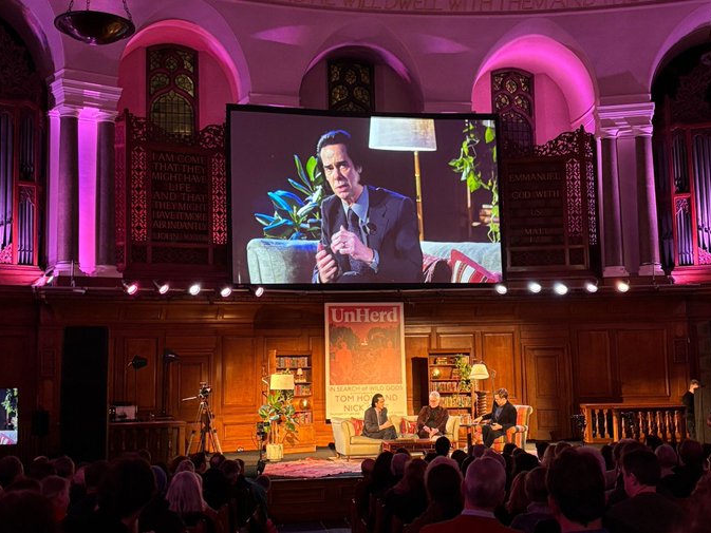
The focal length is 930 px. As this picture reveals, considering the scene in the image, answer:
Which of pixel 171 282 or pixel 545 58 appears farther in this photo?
pixel 545 58

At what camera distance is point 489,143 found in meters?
15.5

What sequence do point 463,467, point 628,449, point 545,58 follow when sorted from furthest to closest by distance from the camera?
point 545,58 > point 463,467 > point 628,449

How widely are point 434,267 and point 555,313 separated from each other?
2.28 metres

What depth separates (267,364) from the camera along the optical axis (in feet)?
48.7

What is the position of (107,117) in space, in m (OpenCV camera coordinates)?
(-3.90, -2.34, 14.59)

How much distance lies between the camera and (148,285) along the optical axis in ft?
47.1

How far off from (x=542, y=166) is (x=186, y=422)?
7326mm

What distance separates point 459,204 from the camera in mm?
15437

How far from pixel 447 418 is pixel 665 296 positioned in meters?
4.80

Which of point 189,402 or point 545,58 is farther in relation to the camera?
point 545,58

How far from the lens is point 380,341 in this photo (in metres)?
14.6

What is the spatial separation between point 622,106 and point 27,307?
10363 mm

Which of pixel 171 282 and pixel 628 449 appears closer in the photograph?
pixel 628 449

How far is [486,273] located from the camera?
15288 millimetres

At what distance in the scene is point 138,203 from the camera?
47.4ft

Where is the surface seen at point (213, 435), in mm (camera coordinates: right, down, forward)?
(-2008, 2397, 13157)

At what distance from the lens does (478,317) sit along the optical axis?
15.6m

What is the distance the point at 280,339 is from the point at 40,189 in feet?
14.5

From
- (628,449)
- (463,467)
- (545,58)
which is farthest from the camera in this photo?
(545,58)

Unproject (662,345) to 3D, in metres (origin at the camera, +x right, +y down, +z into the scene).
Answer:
(5.19, 1.34, 15.66)

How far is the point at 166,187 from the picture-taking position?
14595mm

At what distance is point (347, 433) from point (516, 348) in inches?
152
